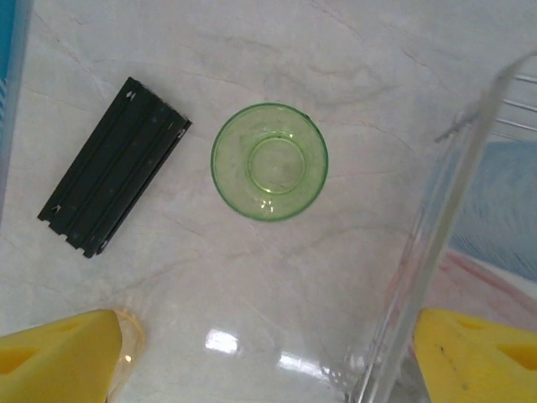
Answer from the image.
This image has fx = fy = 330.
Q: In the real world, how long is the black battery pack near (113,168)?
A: 0.145 m.
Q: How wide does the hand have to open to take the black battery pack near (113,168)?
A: 0.061 m.
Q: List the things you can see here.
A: A green see-through dish, a black ridged object, a clear container, part of a wire rack, something blue, a partly hidden amber-tinted item and two yellow gripper fingers.
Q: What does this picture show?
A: A robot gripper's view looking down on a pale marbled surface with a green glass bowl or cup, a black ridged object and a clear container on it.
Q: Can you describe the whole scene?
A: A round, see-through green dish sits on a pale grey marbled surface, with a black ridged rectangular object to its left. A clear container with a wire rack and something blue near it is on the right. Yellow gripper fingers reach in from the lower corners, and the left one partly covers a clear, amber-tinted round item.
